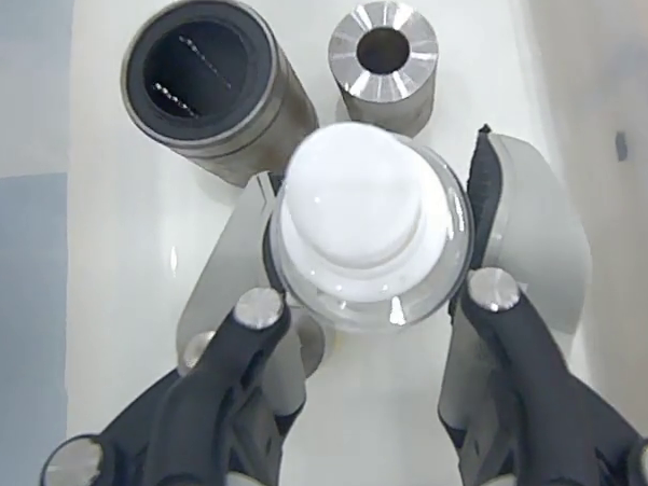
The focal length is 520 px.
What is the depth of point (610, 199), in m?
0.179
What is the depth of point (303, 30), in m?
0.238
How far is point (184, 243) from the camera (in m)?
0.220
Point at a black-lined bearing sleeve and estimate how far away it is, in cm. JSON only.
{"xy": [212, 91], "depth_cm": 20.2}
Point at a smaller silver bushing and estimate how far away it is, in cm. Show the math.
Location: (383, 61)
Edge pixels: (328, 59), (434, 73)
Apparent size = sqrt((434 - 328)**2 + (73 - 59)**2) = 107 px
True size ~ 3.7 cm
Distance = focal length * true size / apparent size = 520 * 3.7 / 107 = 18.0 cm
